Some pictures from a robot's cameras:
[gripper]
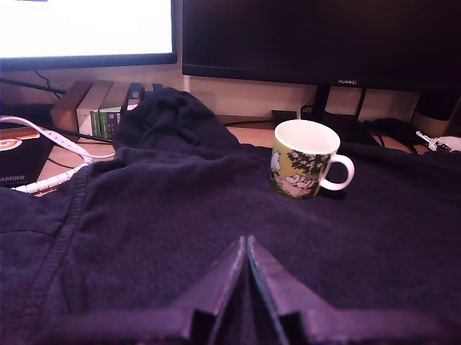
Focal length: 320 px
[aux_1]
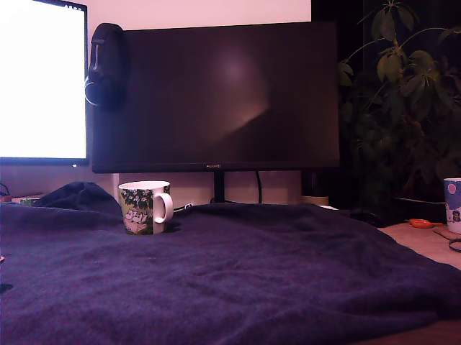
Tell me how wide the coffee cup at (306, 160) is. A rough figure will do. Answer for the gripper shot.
approx. 0.10m
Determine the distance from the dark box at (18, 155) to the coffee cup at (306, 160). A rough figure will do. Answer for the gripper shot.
approx. 0.38m
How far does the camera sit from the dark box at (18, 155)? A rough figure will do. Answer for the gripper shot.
approx. 0.44m
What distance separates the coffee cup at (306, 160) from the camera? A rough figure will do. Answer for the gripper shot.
approx. 0.39m
